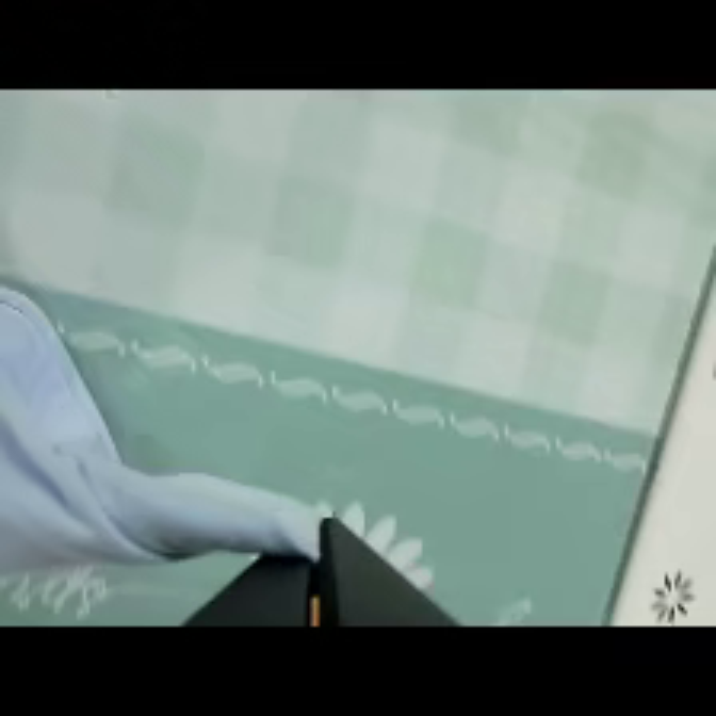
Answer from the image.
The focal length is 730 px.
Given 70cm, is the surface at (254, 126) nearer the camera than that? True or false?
True
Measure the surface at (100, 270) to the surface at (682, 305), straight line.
34.2cm
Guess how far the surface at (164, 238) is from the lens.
35.9cm
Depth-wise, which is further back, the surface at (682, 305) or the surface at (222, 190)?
The surface at (682, 305)
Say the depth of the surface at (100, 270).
35.3cm
